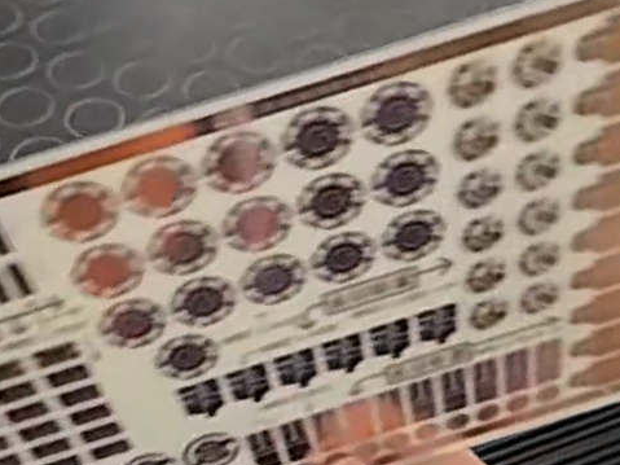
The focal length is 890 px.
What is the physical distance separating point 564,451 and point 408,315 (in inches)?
10.49

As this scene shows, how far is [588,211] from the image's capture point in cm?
25.2

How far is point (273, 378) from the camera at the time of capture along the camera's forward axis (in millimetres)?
261

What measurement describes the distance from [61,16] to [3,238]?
1.788 ft

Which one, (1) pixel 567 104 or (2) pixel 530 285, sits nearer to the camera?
(1) pixel 567 104

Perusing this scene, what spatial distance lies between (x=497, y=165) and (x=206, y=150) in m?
0.077

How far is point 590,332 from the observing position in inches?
11.20

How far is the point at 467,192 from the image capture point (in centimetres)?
23.6

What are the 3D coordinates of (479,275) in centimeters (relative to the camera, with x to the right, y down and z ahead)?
(4.8, 1.3, 25.6)

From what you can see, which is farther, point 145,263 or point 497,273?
point 497,273

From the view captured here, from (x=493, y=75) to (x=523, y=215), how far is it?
1.86 inches

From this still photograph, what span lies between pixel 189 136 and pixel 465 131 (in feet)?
0.226

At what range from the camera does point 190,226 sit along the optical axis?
0.220m

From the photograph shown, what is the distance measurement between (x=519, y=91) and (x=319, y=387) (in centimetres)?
10.6

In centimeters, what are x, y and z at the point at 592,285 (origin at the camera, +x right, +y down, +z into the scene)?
(8.4, 1.6, 27.1)

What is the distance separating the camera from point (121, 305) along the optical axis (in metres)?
0.230

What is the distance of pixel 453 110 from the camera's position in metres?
0.219

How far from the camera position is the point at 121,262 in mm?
222

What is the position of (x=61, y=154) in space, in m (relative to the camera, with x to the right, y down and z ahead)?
(-0.056, -0.017, 0.199)

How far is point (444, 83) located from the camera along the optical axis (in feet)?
0.700
